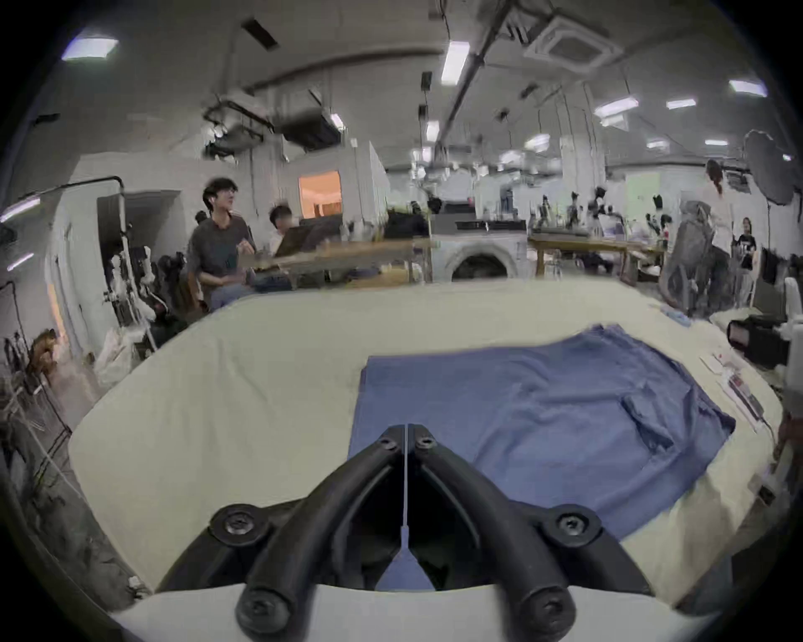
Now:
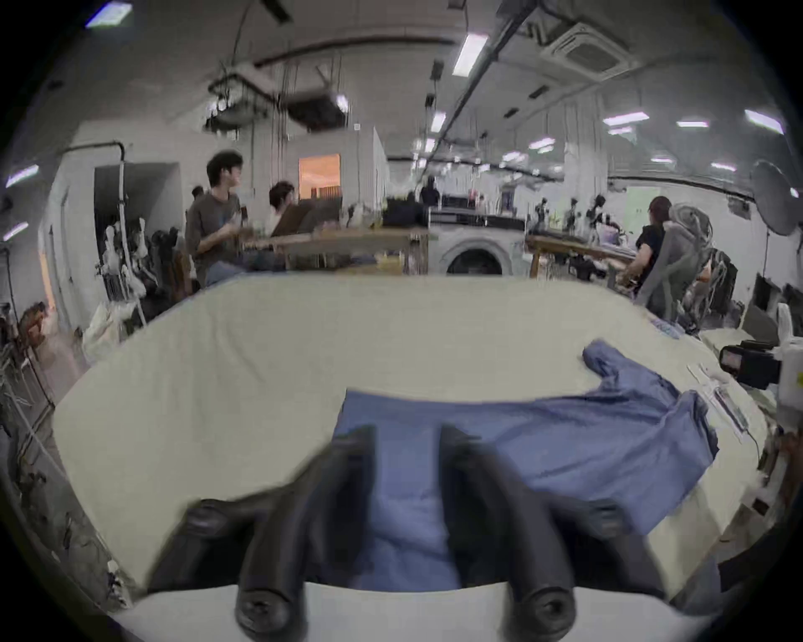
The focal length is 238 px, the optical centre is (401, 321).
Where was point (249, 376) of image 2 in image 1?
[255, 397]
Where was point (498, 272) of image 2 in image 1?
[503, 274]
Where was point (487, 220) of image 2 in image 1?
[488, 224]
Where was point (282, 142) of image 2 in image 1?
[281, 163]
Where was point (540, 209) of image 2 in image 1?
[542, 206]
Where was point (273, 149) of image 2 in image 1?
[273, 170]
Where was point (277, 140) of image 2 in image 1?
[275, 162]
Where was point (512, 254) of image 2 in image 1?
[516, 254]
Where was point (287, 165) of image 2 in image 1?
[287, 185]
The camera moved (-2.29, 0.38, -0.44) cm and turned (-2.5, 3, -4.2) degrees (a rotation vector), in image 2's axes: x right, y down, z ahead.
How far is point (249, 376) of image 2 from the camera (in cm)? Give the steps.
Same point in image 1: (255, 397)
Lens distortion: too large to triangulate
Estimated depth ≈ 36.6 cm
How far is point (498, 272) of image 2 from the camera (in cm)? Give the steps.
Same point in image 1: (503, 274)
Lens distortion: small
Without the rotation = (503, 274) rotated by (2.5, -3, 4.2) degrees = (493, 271)
Disparity in x = 493 - 498 = -5 px, too small to triangulate
Estimated depth ≈ 137.3 cm
